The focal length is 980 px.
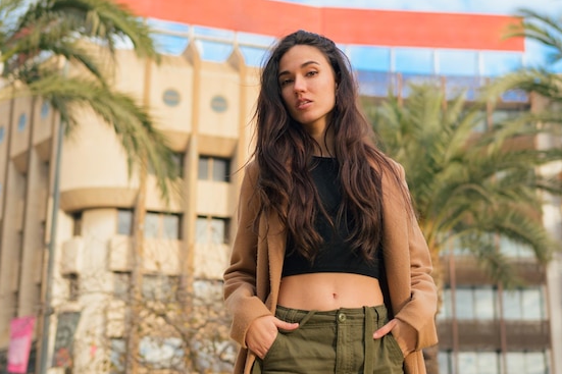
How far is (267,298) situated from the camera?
3.03 m

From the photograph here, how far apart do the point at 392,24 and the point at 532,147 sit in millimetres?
8391

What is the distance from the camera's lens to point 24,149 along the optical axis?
141 ft

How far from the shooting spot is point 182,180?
1164 centimetres

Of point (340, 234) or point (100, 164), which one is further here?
point (100, 164)

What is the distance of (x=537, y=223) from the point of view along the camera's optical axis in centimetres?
2070

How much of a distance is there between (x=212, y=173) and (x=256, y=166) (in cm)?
3762

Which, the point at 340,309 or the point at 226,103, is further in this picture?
the point at 226,103

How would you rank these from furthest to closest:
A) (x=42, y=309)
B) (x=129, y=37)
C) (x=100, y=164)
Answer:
(x=100, y=164) → (x=42, y=309) → (x=129, y=37)

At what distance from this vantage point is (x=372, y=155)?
10.5ft

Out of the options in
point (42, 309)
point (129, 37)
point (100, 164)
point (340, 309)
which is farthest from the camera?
point (100, 164)

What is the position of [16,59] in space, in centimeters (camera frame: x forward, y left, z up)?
(1195, 320, 155)

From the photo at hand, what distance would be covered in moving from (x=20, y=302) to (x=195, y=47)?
1267 centimetres

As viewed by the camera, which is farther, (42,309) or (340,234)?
(42,309)

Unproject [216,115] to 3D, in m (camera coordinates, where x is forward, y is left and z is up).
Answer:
(40.24, 2.63, 2.92)

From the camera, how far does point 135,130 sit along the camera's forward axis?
1103cm

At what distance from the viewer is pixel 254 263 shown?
3236mm

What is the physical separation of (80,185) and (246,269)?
1401 inches

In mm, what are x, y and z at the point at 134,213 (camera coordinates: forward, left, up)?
(39127, 5835, -1053)

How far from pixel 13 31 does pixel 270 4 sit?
31.4 m

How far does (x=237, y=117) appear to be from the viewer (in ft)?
132

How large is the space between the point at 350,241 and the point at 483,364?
134 feet

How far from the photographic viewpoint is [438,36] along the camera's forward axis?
1760 inches
